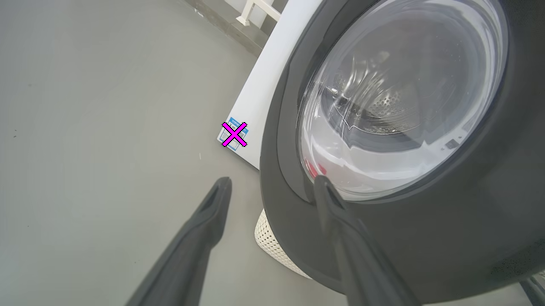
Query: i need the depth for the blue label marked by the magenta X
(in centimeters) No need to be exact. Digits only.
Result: 70
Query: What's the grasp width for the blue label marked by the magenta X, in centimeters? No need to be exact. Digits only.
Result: 8
